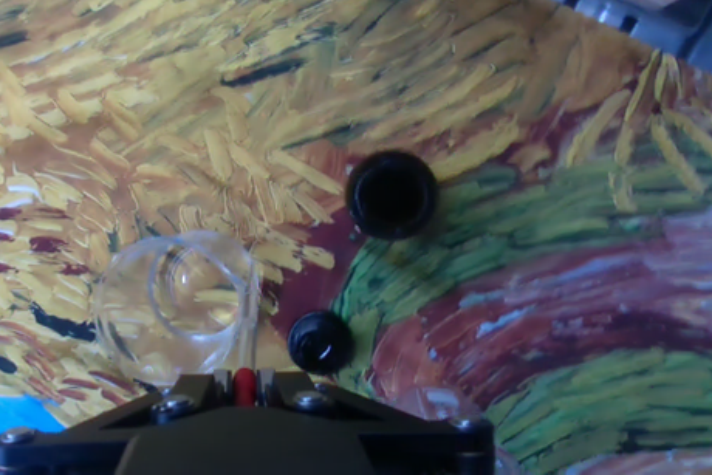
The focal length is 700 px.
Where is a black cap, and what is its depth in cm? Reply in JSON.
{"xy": [321, 339], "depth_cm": 47.4}
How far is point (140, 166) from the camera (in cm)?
50.8
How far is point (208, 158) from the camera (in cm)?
50.2
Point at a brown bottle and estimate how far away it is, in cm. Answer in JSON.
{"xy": [390, 195], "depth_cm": 39.0}
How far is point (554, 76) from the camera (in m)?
0.470
